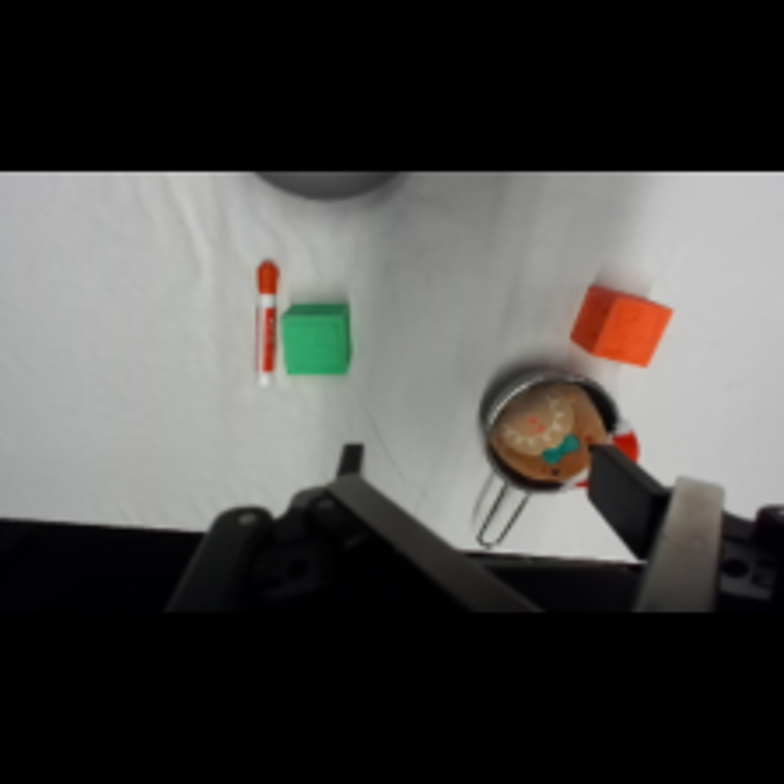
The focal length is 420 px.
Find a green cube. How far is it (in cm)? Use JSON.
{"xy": [316, 337], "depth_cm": 37.3}
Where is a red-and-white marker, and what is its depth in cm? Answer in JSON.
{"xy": [267, 274], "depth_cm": 38.9}
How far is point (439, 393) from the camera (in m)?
0.449
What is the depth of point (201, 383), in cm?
44.1
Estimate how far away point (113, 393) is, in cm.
44.4
